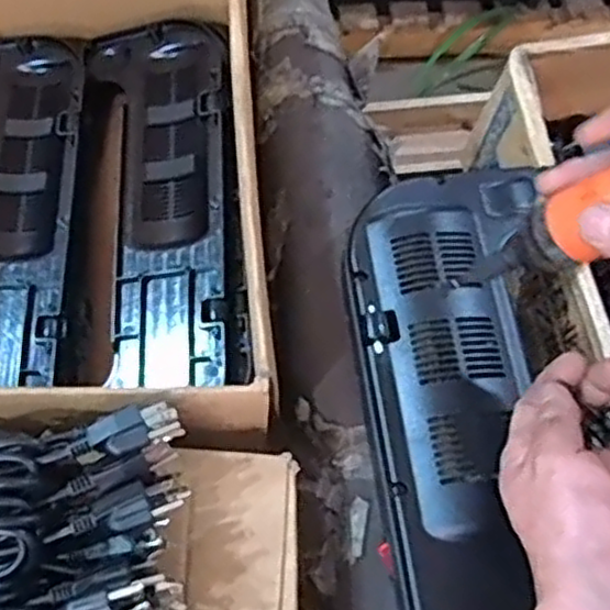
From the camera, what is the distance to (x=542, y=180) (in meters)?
0.470

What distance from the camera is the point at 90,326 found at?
792 mm

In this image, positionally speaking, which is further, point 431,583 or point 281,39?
point 281,39

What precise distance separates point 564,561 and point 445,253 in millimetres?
247

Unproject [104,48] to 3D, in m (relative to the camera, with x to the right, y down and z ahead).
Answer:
(-0.227, -0.291, 0.885)

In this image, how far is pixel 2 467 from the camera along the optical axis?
0.468 m

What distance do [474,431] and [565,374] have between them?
0.074m

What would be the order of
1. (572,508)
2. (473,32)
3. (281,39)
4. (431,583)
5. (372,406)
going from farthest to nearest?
(473,32)
(281,39)
(372,406)
(431,583)
(572,508)

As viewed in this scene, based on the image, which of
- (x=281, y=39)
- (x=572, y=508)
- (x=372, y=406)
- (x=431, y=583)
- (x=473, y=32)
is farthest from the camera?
(x=473, y=32)

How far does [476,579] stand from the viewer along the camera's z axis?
0.530 m

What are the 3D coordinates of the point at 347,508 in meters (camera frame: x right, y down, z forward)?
(0.030, 0.148, 0.586)

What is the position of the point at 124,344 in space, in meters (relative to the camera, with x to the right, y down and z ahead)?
(-0.174, 0.038, 0.750)

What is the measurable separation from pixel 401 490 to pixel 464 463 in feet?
0.151

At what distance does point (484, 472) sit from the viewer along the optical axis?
55.0cm

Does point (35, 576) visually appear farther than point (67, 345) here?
No

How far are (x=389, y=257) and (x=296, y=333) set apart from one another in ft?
0.345

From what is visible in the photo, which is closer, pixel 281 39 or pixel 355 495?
pixel 355 495

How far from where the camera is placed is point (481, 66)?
5.836 feet

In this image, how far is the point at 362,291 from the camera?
23.75 inches

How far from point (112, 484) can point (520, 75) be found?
520mm

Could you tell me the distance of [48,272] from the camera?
2.536 ft

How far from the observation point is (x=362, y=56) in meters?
0.750

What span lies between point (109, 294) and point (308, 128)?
10.32 inches
